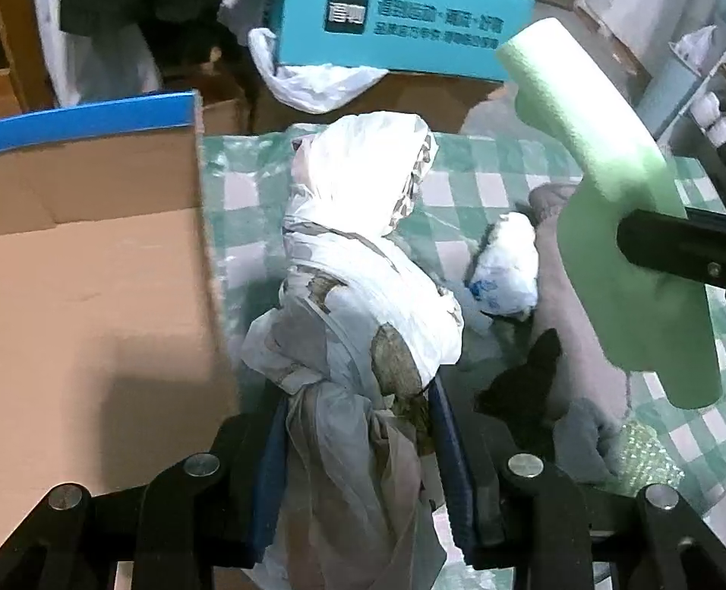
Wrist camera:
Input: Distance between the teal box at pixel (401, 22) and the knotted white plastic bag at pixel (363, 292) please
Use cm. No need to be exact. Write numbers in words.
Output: fifty-one centimetres
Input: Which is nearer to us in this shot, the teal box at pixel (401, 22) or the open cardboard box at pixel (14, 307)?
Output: the open cardboard box
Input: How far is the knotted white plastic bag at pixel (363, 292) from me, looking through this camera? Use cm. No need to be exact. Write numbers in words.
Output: eleven centimetres
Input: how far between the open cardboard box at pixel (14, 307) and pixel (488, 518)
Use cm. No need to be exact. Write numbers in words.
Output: thirty-four centimetres
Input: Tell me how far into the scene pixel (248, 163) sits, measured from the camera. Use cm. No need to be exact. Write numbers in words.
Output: thirty-six centimetres
